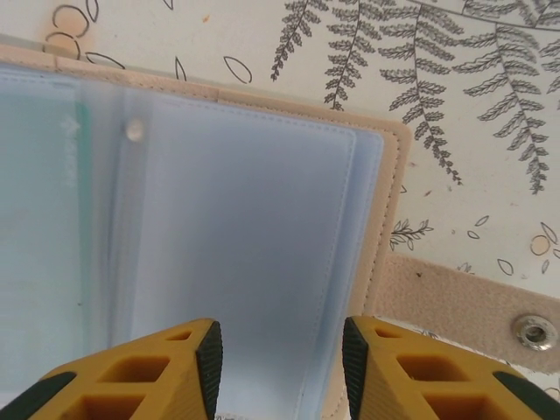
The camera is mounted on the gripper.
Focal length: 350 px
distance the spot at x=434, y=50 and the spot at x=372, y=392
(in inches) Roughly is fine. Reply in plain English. They're about 4 in apart.
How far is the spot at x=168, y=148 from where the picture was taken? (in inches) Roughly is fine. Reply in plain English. Roughly 4 in from the viewpoint.
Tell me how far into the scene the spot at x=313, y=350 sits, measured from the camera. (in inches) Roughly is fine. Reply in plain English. It's 5 in away.
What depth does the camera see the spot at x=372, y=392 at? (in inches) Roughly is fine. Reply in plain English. That's 3 in.
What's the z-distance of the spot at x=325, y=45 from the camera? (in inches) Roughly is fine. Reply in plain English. About 4 in from the camera.
